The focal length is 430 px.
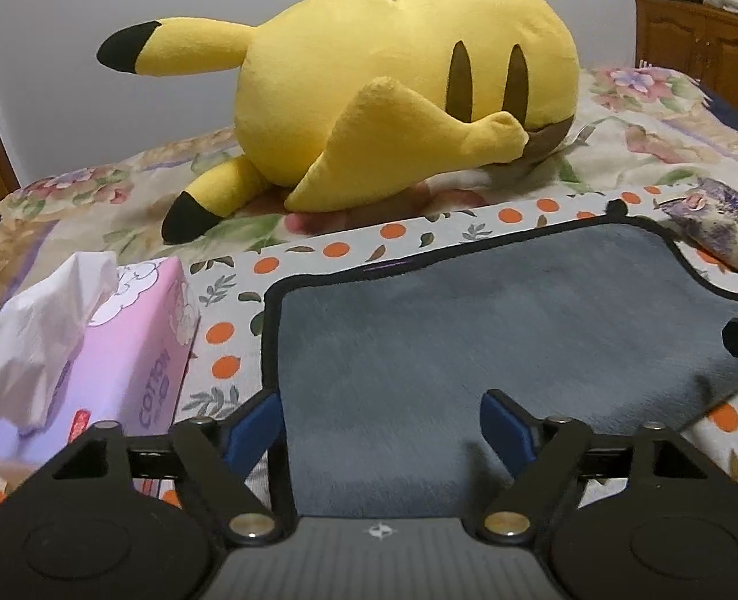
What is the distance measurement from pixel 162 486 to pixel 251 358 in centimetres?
10.0

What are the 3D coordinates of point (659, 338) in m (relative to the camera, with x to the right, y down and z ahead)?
(0.166, 0.023, 0.207)

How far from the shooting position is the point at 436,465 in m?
0.167

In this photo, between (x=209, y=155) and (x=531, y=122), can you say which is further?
(x=209, y=155)

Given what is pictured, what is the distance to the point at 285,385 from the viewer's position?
22.1 centimetres

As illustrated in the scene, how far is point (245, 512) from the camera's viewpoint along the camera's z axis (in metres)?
0.064

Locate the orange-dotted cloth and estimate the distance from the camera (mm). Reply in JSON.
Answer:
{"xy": [321, 250], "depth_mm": 345}

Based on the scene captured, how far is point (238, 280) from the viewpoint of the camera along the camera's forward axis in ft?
1.080

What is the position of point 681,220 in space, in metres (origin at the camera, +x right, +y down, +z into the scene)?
(0.263, -0.067, 0.291)

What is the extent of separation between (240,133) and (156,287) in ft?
0.771

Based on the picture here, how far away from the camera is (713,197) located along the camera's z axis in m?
0.283

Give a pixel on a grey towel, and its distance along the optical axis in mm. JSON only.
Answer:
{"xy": [483, 326], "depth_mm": 241}

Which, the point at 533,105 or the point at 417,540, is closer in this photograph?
the point at 417,540

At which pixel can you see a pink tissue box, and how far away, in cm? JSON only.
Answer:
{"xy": [106, 337], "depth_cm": 19.9}

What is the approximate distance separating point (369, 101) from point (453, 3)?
0.200m

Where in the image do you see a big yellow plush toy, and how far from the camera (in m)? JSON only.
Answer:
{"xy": [379, 94], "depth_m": 0.295}

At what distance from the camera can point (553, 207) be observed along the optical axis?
35.6cm

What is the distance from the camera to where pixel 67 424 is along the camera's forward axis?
15.6 cm

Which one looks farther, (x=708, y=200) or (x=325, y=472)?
(x=708, y=200)

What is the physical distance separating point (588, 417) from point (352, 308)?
15.1 cm

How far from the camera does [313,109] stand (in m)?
0.354
